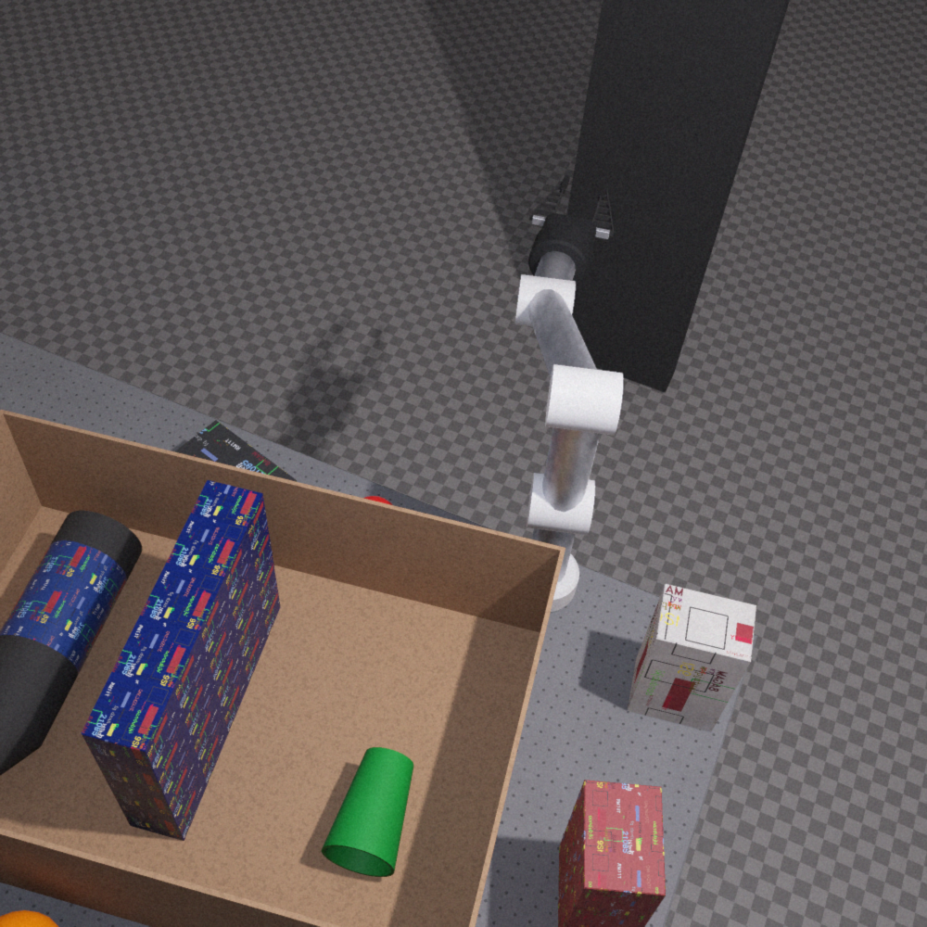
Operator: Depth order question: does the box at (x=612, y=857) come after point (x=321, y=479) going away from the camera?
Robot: no
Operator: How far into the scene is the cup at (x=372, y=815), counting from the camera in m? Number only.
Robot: 1.031
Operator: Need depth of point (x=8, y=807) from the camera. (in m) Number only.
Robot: 1.082
